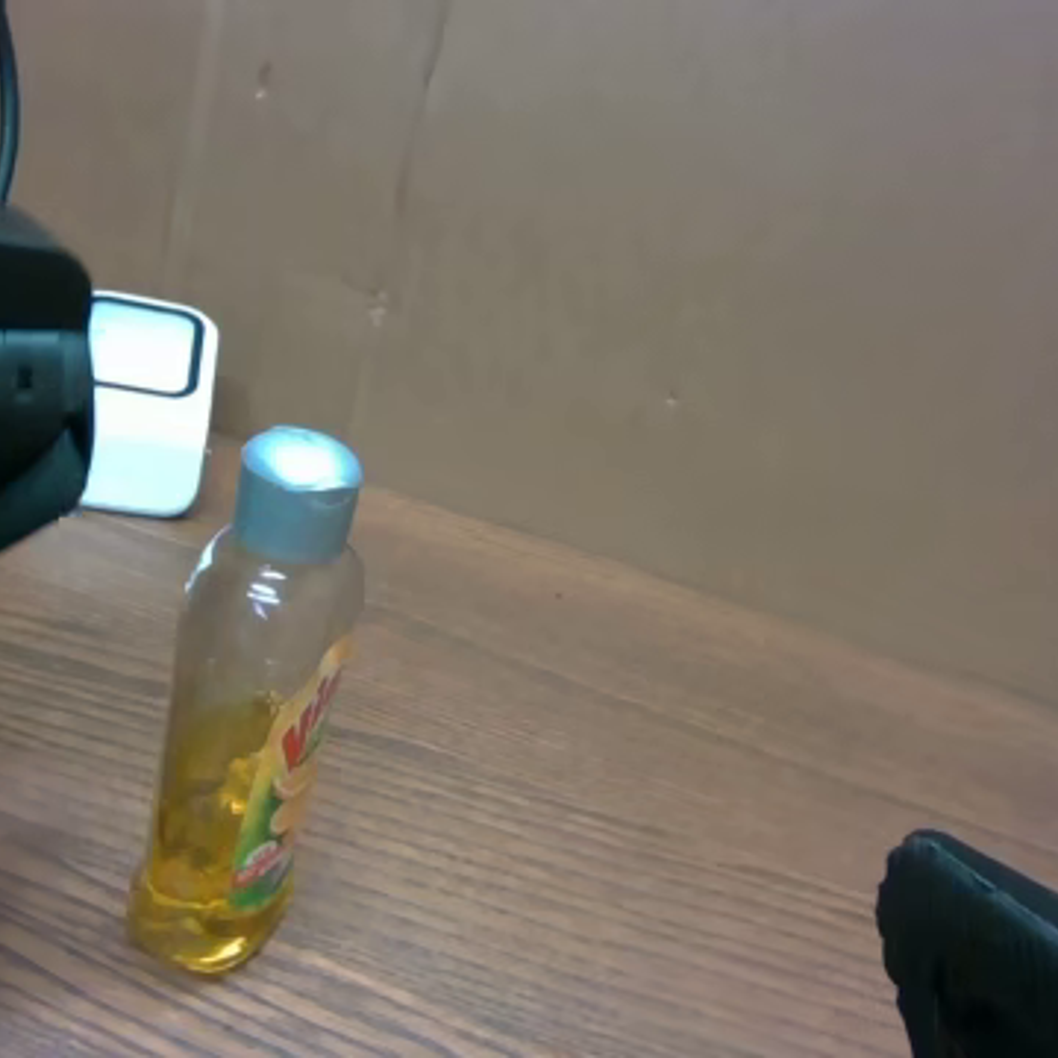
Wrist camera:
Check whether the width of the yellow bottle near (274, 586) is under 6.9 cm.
Yes.
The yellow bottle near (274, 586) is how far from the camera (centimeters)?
24.0
